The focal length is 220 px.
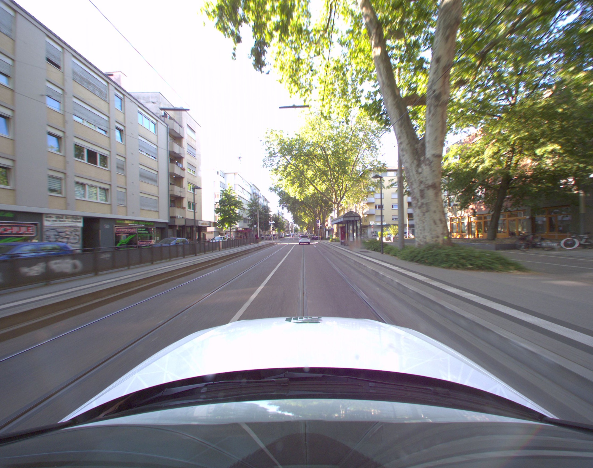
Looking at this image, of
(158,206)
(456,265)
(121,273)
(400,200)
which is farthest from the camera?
(158,206)

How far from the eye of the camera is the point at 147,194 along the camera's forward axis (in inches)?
916

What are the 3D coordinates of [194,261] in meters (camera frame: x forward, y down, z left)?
(11.18, 1.41, 5.34)

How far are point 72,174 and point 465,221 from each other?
4102cm

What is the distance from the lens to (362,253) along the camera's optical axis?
1299 centimetres

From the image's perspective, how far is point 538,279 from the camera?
5796mm

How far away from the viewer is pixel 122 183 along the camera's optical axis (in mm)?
20043

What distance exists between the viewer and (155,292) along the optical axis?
6.24 m

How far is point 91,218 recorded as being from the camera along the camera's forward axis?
698 inches

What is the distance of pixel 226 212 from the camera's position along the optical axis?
118 ft

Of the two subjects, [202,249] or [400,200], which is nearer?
[400,200]

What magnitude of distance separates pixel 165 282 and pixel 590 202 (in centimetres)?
2941

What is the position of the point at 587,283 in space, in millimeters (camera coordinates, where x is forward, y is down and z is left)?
(5414, 1225, -7001)

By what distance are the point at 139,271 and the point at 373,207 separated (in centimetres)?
5219

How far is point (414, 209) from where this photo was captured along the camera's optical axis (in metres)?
9.03

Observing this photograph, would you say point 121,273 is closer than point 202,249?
Yes

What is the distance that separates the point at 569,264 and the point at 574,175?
12964 millimetres

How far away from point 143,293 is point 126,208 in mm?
18879

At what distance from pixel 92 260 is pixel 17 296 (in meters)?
2.96

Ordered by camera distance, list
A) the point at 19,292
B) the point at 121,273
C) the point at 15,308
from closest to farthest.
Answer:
1. the point at 15,308
2. the point at 19,292
3. the point at 121,273

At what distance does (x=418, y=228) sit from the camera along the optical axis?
9.05m

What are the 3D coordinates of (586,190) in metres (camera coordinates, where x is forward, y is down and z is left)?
(15.18, -2.83, -19.56)
